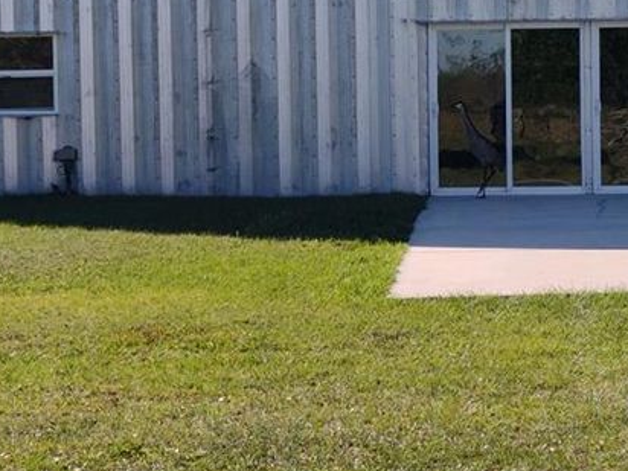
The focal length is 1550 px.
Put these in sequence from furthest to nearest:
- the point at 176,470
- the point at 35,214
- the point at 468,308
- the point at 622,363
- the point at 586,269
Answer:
the point at 35,214 > the point at 586,269 > the point at 468,308 > the point at 622,363 > the point at 176,470

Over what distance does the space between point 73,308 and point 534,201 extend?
7.83 meters

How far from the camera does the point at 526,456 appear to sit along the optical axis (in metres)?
6.57

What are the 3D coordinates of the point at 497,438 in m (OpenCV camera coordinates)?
(0.81, 0.89, 6.86)

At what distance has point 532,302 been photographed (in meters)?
10.4

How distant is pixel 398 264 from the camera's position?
12.5m

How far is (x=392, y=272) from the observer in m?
12.1

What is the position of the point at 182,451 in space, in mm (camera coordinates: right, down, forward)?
(-566, 930, 6786)

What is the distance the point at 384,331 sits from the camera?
373 inches

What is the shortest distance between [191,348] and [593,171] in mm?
9761

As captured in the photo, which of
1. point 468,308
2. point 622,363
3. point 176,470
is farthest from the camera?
point 468,308

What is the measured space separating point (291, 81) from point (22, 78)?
326 cm

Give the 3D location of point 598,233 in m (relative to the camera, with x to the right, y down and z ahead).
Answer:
(2.65, -0.01, 14.39)

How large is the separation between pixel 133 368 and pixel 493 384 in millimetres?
2023

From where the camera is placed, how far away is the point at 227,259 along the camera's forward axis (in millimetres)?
12881

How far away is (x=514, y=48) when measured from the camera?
1790 cm

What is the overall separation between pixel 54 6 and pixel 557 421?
1245 cm

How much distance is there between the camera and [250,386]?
8063 mm

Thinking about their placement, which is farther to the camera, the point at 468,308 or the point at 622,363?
the point at 468,308

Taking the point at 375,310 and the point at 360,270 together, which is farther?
the point at 360,270

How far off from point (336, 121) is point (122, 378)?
391 inches

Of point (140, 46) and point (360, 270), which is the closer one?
point (360, 270)

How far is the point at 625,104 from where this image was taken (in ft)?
58.5
